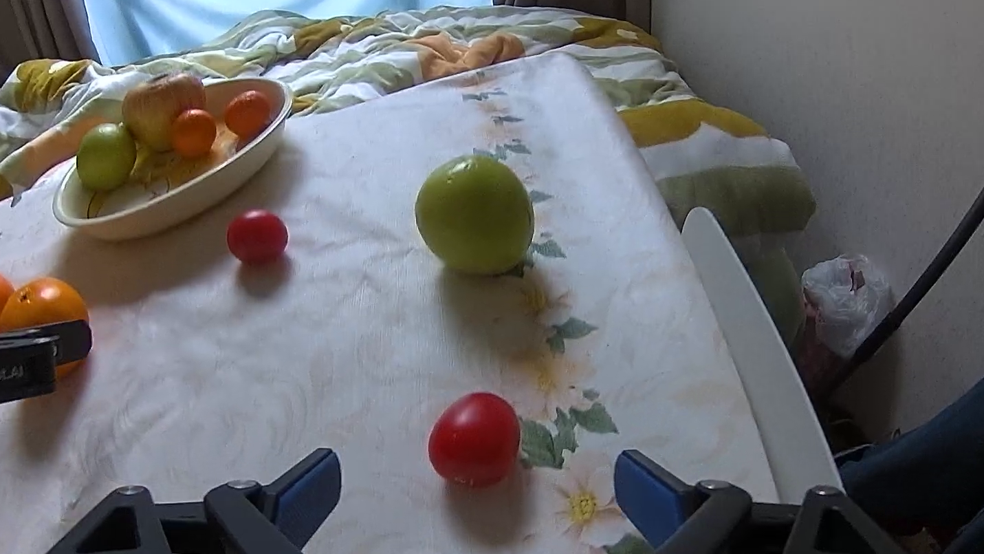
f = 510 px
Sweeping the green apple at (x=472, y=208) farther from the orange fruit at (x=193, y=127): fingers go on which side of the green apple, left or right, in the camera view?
left
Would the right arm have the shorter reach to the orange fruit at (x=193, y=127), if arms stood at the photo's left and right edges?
no
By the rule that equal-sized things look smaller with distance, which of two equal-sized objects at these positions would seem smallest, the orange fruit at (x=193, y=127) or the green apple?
the orange fruit
